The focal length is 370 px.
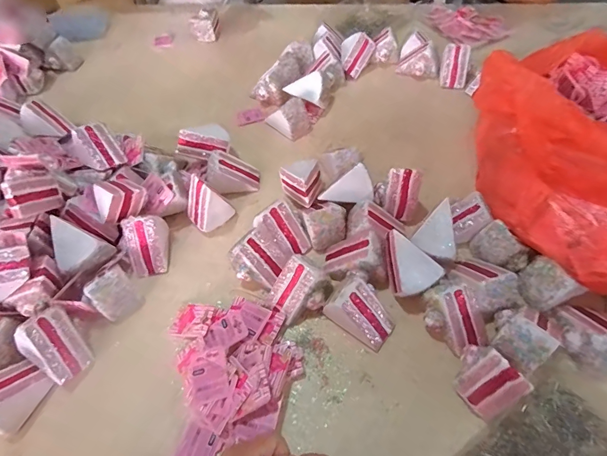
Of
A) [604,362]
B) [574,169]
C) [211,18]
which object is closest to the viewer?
[604,362]

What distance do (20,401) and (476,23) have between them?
48.01 inches

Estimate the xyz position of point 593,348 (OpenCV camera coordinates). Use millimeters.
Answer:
(338, 140, 430)

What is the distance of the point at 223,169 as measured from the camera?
62.7cm

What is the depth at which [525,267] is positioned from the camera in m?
0.512

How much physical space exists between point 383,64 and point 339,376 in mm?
739

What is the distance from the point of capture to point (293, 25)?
1.078 metres

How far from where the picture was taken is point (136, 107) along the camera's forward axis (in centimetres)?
96.9

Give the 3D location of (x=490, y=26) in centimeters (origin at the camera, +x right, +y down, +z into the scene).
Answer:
(49.1, -53.0, 97.0)

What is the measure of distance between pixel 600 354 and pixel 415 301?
8.36 inches

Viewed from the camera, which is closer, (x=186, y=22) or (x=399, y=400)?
(x=399, y=400)

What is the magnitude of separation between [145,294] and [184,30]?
79.4cm

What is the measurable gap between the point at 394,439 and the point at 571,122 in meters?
0.483

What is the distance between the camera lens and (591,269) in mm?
452

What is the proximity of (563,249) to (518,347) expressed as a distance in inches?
5.49

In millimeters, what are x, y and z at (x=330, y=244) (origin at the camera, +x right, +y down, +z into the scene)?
(42, 25, 574)

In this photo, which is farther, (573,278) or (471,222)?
(471,222)

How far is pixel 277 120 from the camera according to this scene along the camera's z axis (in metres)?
0.715

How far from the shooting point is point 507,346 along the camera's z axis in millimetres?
456

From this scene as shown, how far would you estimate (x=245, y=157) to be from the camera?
79.9 cm

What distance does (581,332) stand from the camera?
17.68 inches

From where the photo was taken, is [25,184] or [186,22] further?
[186,22]

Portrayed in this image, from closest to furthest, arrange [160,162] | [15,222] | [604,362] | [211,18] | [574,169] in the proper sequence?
[604,362], [574,169], [15,222], [160,162], [211,18]
